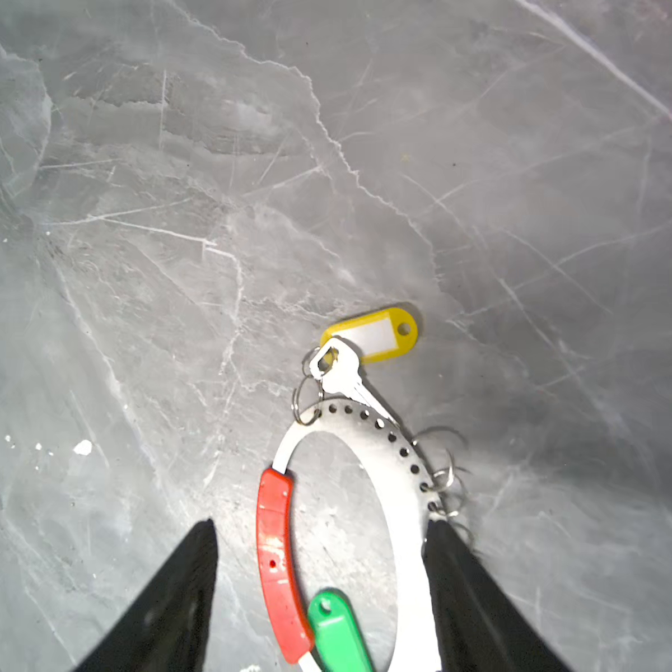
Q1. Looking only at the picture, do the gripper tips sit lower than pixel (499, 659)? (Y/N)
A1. N.

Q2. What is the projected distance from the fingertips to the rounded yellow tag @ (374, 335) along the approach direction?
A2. The approach depth from the fingertips to the rounded yellow tag @ (374, 335) is about 3.9 inches.

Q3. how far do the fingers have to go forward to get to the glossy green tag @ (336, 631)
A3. The glossy green tag @ (336, 631) lies ahead of the gripper tips, along the gripper axis, by 1.4 inches.

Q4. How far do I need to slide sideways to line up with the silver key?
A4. Seen from the wrist camera, the silver key is offset from the fingertips by 0.5 inches right.

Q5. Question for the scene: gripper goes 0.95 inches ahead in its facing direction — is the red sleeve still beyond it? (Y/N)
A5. Y

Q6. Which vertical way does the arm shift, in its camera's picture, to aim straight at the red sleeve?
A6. The gripper, to aim squarely at the red sleeve, must move in the image down.

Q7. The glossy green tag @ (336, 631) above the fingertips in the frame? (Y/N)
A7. N.

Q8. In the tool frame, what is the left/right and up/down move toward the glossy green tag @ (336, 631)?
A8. The sideways and vertical offset from the gripper's axis to the glossy green tag @ (336, 631) is 0.4 inches right and 4.4 inches down.

